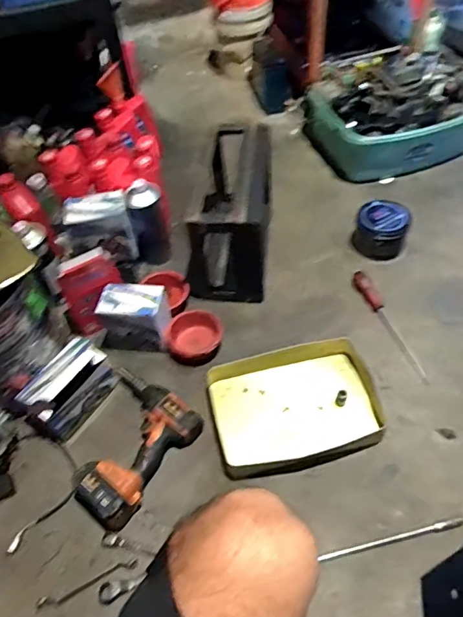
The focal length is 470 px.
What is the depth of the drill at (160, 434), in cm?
87.0
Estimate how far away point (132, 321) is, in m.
0.96
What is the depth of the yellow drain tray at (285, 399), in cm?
91.1
